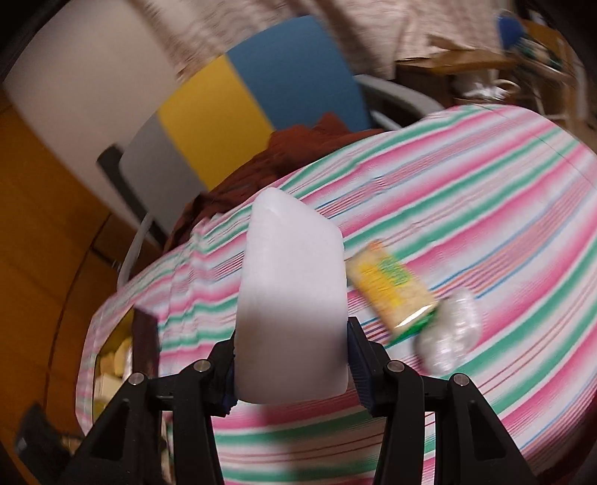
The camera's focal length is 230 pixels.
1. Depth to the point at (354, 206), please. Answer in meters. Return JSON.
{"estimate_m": 0.285}
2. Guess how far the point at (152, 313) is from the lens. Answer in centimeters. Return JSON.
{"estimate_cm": 39.5}
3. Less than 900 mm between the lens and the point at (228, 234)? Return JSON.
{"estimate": true}
